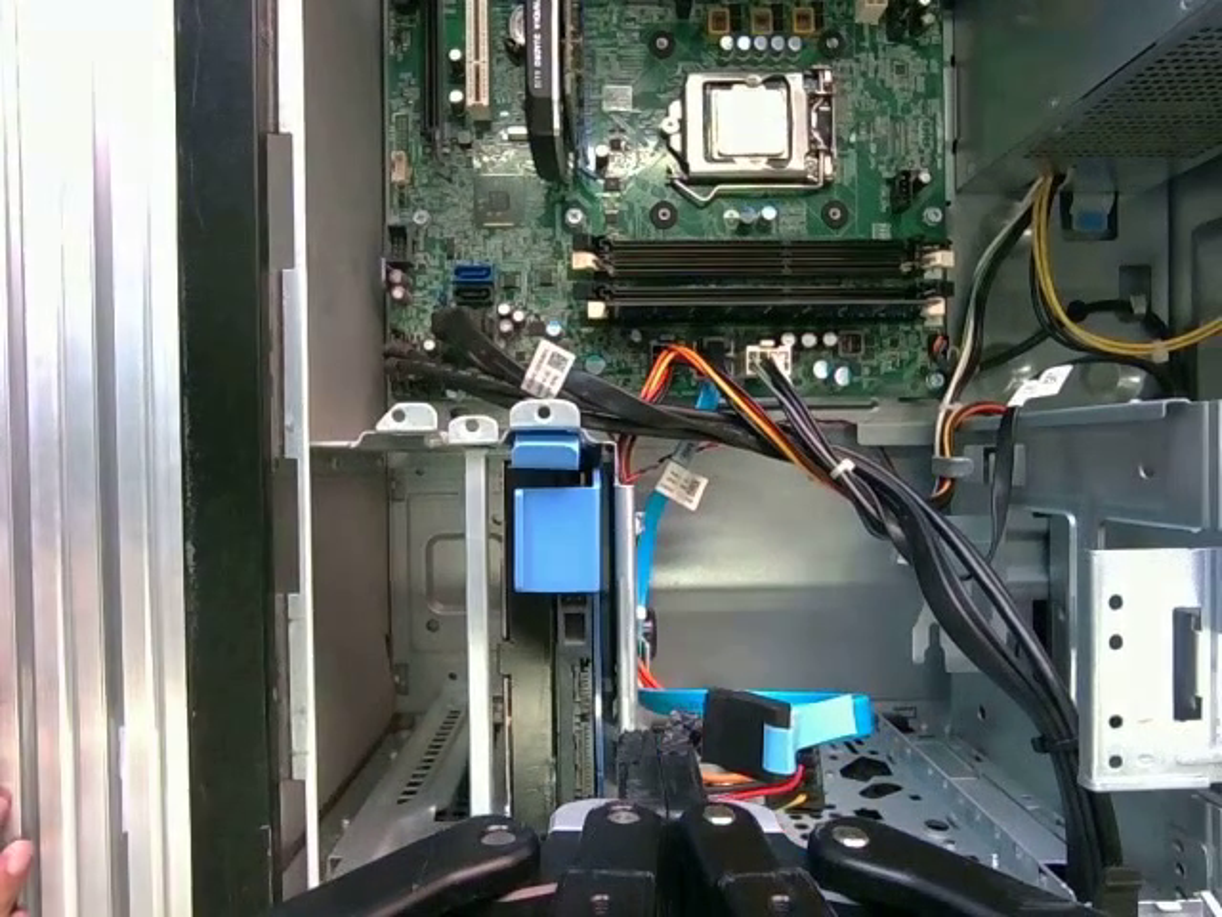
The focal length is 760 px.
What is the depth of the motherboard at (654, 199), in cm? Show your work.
Physical size ≈ 24.6 cm
Edges: (386, 199), (946, 199)
Apparent size = 946 − 386 = 560 px
Distance from the camera = focal length × physical size ÷ apparent size = 760 × 24.6 ÷ 560 = 33.4 cm
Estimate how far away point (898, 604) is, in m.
0.352
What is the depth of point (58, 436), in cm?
34.0
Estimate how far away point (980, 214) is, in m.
0.343
